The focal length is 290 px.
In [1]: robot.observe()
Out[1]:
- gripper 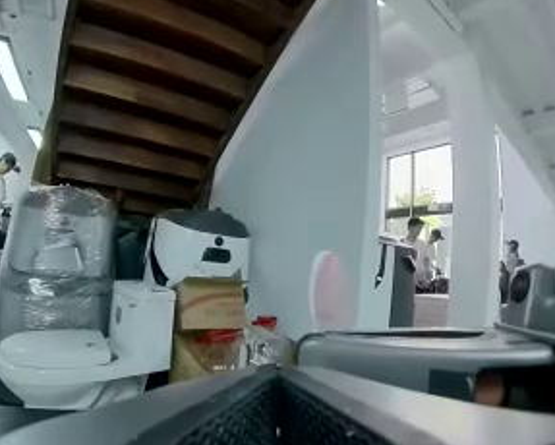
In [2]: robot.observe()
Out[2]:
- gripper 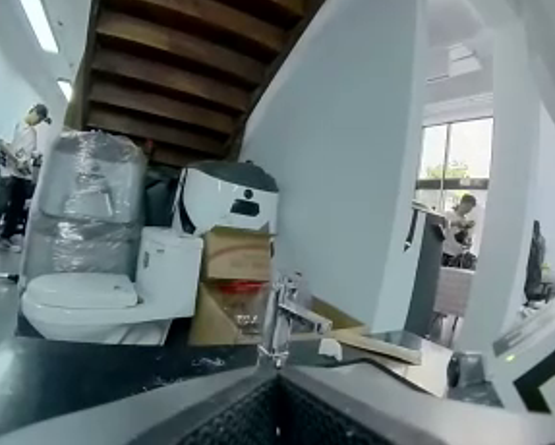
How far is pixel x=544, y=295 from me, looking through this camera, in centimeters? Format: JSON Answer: {"result_cm": 302}
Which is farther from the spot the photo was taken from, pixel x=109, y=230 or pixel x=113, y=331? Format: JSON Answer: {"result": "pixel x=109, y=230"}
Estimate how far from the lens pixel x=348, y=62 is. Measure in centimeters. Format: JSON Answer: {"result_cm": 142}
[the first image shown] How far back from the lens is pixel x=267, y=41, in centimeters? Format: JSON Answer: {"result_cm": 171}
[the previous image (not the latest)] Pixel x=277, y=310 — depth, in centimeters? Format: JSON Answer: {"result_cm": 154}
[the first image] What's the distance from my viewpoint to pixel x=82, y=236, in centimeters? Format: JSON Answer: {"result_cm": 127}
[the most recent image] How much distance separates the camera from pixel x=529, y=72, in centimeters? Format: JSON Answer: {"result_cm": 130}
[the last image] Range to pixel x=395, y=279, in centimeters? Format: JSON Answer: {"result_cm": 115}
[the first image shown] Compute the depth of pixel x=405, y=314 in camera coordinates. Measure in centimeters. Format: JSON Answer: {"result_cm": 163}
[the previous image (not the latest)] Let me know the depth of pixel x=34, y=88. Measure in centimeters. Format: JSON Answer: {"result_cm": 277}
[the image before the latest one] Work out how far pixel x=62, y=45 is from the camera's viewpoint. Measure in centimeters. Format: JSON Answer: {"result_cm": 126}
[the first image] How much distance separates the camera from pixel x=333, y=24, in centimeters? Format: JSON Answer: {"result_cm": 148}
